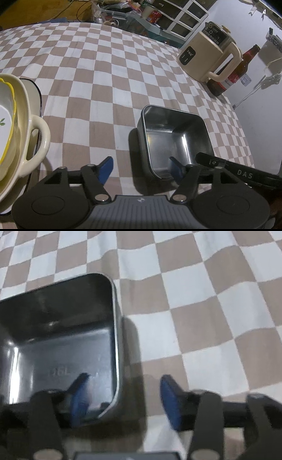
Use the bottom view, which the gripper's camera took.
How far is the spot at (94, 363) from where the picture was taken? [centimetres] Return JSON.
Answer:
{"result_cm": 20}
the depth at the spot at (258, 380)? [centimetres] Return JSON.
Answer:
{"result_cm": 16}
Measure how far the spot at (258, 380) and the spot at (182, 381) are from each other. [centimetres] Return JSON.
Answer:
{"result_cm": 5}
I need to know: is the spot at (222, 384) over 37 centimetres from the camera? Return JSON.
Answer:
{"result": false}
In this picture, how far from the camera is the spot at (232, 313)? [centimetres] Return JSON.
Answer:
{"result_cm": 19}
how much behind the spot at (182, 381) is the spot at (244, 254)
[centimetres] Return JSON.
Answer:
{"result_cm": 3}
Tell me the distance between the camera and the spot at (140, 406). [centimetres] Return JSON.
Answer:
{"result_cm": 18}
